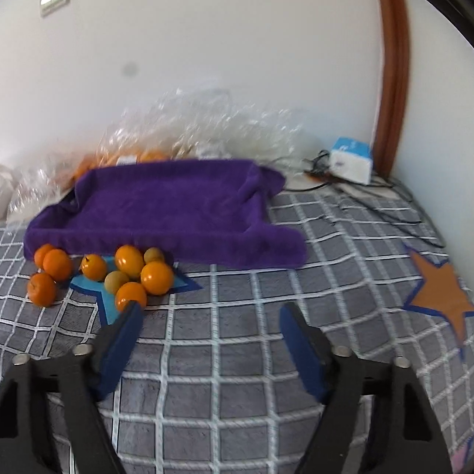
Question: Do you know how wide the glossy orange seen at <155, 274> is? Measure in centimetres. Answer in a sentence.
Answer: The true width of the glossy orange seen at <155, 274> is 3.3 cm.

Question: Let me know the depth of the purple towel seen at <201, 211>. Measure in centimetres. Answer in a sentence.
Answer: The purple towel seen at <201, 211> appears at a camera distance of 32.3 cm.

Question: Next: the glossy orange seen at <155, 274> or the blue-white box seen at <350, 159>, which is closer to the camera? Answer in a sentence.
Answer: The nearer to the camera, of the glossy orange seen at <155, 274> and the blue-white box seen at <350, 159>, is the glossy orange.

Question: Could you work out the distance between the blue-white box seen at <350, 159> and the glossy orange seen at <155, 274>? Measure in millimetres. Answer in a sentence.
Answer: The glossy orange seen at <155, 274> lies at a distance from the blue-white box seen at <350, 159> of about 408 mm.

